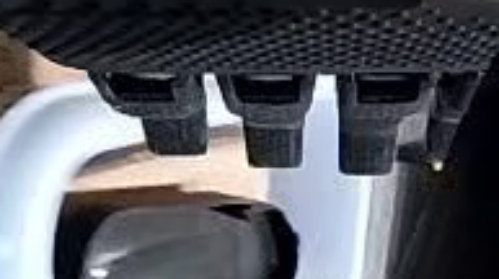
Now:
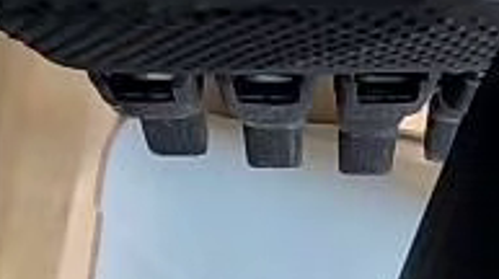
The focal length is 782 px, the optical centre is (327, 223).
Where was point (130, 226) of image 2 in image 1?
out of view
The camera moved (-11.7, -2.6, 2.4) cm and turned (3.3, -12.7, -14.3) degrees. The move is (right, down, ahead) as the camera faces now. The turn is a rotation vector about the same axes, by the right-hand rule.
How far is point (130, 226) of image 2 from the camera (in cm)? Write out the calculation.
Match in image 1: out of view, so can't triangulate
Depth by eye ≈ 47.6 cm
